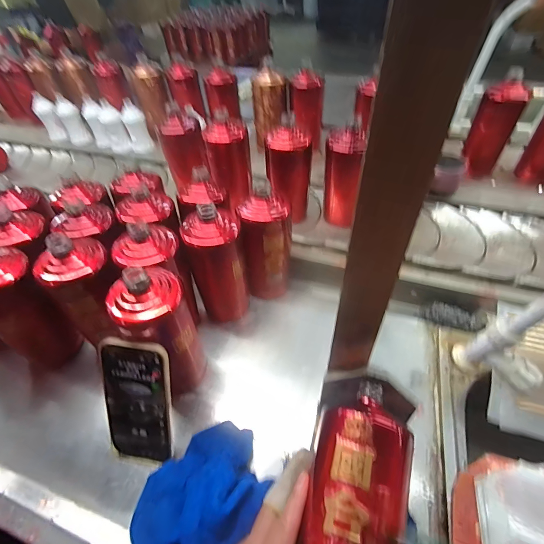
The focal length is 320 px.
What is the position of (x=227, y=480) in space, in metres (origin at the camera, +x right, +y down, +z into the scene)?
(-0.046, 0.219, 0.332)

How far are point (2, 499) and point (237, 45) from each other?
1953 mm

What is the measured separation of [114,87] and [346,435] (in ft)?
3.25

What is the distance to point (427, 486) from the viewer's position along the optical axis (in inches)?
14.00

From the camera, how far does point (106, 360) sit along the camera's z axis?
34.1cm

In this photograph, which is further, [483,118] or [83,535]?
[483,118]

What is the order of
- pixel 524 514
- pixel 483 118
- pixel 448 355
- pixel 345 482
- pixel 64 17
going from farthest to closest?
1. pixel 64 17
2. pixel 483 118
3. pixel 448 355
4. pixel 524 514
5. pixel 345 482

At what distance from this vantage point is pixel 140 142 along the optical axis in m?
0.82

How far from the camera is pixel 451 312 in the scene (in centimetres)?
47.9

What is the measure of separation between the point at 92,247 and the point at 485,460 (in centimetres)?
53.8

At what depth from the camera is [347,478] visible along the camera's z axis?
0.836 feet

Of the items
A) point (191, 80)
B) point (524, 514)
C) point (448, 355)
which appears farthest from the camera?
point (191, 80)

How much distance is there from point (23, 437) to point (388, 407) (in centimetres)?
46.4

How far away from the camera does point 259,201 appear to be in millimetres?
450

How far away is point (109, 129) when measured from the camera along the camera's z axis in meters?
0.80

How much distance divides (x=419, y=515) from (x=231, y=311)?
0.35 m

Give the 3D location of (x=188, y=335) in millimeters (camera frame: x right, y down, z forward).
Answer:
(-101, 76, 381)

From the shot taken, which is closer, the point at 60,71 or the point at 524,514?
the point at 524,514

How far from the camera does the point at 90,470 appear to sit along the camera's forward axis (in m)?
0.38

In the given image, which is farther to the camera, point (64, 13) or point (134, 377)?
point (64, 13)

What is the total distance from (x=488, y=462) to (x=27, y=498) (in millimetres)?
526

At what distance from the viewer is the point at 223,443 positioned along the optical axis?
0.37 m

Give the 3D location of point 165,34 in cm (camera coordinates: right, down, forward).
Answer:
(-59.3, -132.5, 176.2)
